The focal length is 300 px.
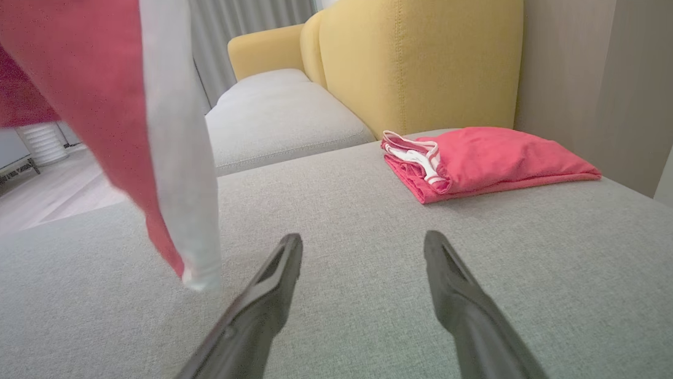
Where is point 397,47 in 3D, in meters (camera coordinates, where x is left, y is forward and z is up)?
(-0.123, 0.628, 0.285)

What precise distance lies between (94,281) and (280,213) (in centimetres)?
18.4

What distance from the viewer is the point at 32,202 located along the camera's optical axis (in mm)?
1926

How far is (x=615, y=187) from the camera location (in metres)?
0.300

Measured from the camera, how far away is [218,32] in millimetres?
3439

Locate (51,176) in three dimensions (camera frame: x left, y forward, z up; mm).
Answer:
(2207, 2447, 95)

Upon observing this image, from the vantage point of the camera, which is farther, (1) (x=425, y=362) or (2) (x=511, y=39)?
(2) (x=511, y=39)

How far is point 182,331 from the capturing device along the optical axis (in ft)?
0.723

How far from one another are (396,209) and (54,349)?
0.307 metres

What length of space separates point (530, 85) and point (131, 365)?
32.15 inches

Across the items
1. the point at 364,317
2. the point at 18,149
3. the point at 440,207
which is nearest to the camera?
the point at 364,317

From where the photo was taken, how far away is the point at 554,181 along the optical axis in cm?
30.9

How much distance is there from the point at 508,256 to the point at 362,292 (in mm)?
122

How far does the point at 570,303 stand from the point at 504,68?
0.613 metres

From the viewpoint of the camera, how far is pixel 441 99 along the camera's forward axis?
66.0 centimetres

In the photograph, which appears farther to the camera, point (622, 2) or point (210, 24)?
point (210, 24)

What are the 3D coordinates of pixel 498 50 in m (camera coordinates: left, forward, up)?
(-0.342, 0.637, 0.292)

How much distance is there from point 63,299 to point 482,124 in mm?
769

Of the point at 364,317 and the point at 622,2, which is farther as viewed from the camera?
the point at 622,2

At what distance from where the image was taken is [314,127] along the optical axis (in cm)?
78.8

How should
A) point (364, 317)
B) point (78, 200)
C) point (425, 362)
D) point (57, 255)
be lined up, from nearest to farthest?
point (425, 362) → point (364, 317) → point (57, 255) → point (78, 200)

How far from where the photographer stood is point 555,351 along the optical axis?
166 mm

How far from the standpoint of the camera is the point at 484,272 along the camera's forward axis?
222 millimetres
